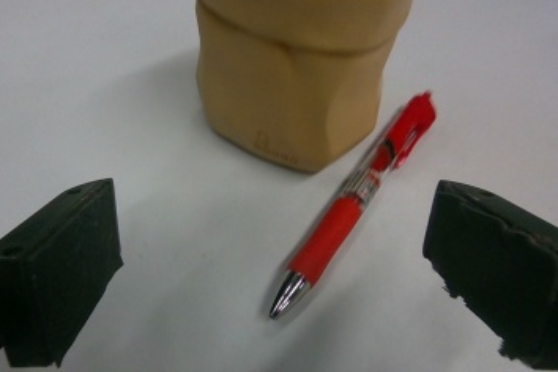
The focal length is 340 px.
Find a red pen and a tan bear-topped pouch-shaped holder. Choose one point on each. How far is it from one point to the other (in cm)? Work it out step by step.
Red pen: pixel (415, 120), depth ≈ 16.6 cm
Tan bear-topped pouch-shaped holder: pixel (297, 48), depth ≈ 10.6 cm
Difference across the image ≈ 6.9 cm
Depth difference = 16.6 − 10.6 = 6.0 cm
Total distance = √(difference across the image² + depth difference²) = √(6.9² + 6.0²) = 9.1 cm
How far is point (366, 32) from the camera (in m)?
0.10
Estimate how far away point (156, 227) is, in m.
0.13
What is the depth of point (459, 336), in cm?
11.6
